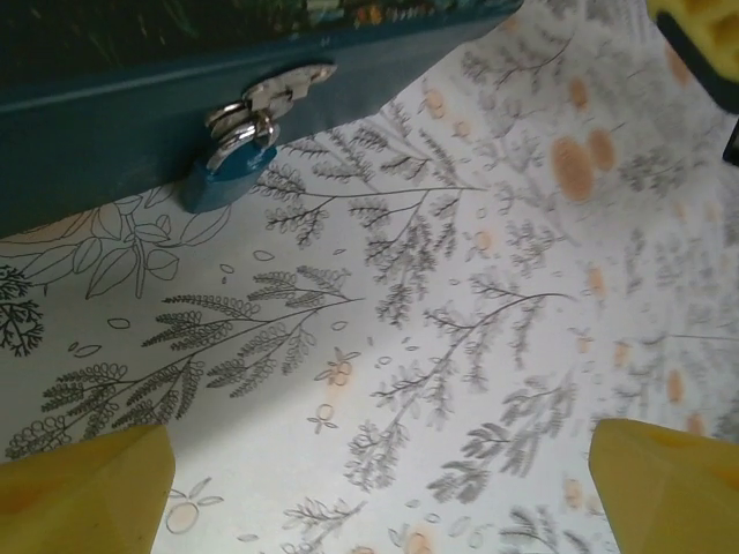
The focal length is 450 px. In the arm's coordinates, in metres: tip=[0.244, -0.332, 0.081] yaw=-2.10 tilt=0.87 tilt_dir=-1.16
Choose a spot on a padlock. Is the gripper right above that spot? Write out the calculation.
Padlock: pixel (245, 132)
Spot straight below the gripper: (268, 419)
Gap right in the image ≈ -0.026 m
Gap up in the image ≈ 0.070 m
Image right, in the arm's axes = (cos(yaw), sin(yaw)) = (cos(-2.10), sin(-2.10)) = (-0.505, -0.863)
Image up, in the arm's axes = (-sin(yaw), cos(yaw)) = (0.863, -0.505)
Move = gap right × image right + gap up × image up = -0.026 × (-0.505, -0.863) + 0.070 × (0.863, -0.505) = (0.074, -0.013) m
New position = tip + move = (0.244, -0.332) + (0.074, -0.013) = (0.318, -0.345) m
Length of the move = √(0.074² + (-0.013)²) = 0.075 m
Lined up (within 0.02 m)? 0.075 ≥ 0.02, so no
